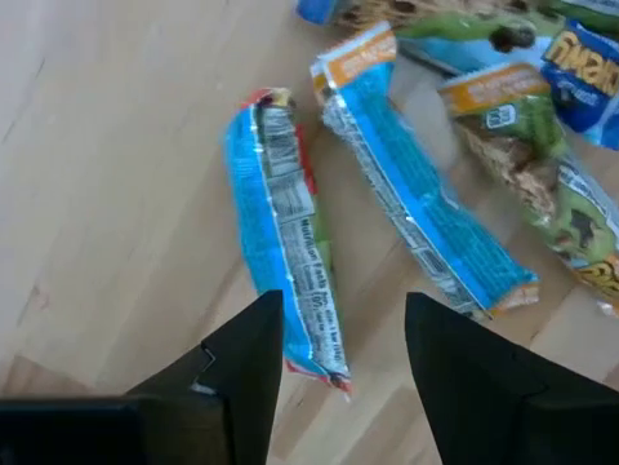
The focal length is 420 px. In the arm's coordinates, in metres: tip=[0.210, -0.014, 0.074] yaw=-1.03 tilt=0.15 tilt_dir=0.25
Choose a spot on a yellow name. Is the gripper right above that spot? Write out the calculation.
Yellow name: at (600, 71)
Spot straight below the gripper: (326, 254)
Error right in the picture ≈ 0.093 m
Error up in the picture ≈ 0.066 m
Picture right, in the arm's axes = (cos(yaw), sin(yaw)) = (cos(-1.03), sin(-1.03)) = (0.515, -0.857)
Picture up, in the arm's axes = (-sin(yaw), cos(yaw)) = (0.857, 0.515)
Move = error right × picture right + error up × picture up = 0.093 × (0.515, -0.857) + 0.066 × (0.857, 0.515) = (0.104, -0.046) m
Target = tip + move = (0.210, -0.014) + (0.104, -0.046) = (0.314, -0.060) m
Length of the move = √(0.104² + (-0.046)²) = 0.114 m
Lined up (within 0.02 m)? 0.114 ≥ 0.02, so no
